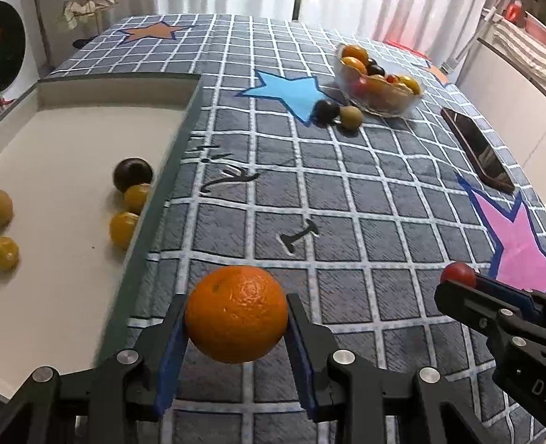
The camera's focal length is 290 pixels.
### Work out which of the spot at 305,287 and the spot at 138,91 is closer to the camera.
the spot at 305,287

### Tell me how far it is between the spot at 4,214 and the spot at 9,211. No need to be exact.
5 millimeters

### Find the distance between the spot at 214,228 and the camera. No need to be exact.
184 millimeters

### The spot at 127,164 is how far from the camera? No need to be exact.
171 millimeters

